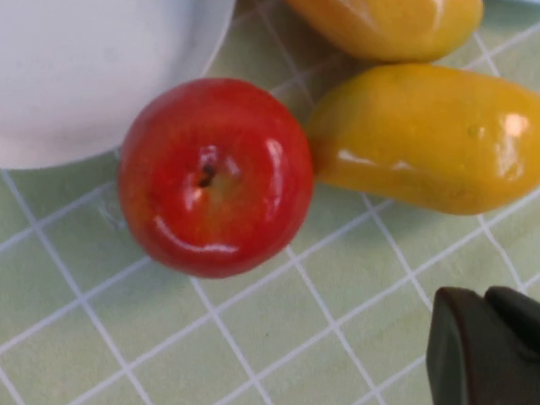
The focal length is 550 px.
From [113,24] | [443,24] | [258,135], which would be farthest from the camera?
[113,24]

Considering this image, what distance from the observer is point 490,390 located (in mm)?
71

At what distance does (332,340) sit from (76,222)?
140mm

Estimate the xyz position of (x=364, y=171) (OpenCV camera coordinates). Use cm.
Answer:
(4.1, -1.4, 23.7)

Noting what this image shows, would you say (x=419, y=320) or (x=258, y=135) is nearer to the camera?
(x=258, y=135)

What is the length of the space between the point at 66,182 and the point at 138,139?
0.255 ft

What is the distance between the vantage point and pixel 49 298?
0.864 ft

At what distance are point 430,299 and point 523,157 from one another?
9.1cm

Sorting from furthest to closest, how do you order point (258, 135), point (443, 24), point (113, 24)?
point (113, 24)
point (443, 24)
point (258, 135)

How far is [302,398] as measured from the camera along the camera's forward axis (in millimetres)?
277

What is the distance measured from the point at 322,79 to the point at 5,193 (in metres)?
0.165

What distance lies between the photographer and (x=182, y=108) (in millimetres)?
205

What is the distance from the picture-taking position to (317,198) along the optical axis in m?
0.281

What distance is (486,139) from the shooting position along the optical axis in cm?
22.7

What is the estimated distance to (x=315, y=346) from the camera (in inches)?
10.98

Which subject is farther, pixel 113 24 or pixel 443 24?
pixel 113 24

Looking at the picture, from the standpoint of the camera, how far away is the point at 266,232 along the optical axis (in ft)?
0.678

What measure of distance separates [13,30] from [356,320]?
0.220 meters

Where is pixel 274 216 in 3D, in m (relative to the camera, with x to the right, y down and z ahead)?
(0.002, 0.005, 0.206)

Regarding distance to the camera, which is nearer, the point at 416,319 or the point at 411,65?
the point at 411,65

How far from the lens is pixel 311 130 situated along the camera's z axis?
252 millimetres

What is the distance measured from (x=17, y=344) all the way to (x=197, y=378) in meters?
0.087

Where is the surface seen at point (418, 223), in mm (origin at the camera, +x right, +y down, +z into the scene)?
(78, 11, 288)
